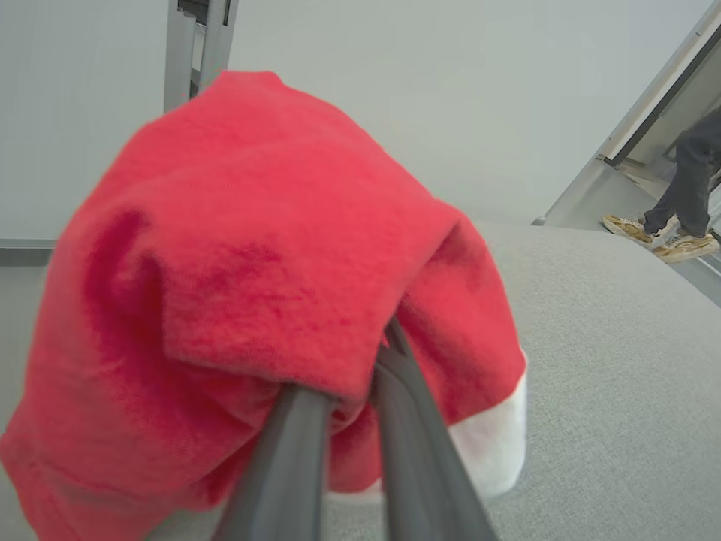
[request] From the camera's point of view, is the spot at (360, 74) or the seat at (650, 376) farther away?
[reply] The spot at (360, 74)
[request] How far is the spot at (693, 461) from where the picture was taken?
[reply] 13.1 inches
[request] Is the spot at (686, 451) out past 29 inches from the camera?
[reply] No
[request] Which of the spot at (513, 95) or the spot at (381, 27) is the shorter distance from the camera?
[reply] The spot at (381, 27)
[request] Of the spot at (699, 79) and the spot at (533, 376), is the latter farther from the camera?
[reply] No
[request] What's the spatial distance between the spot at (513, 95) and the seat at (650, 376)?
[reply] 21.5 inches
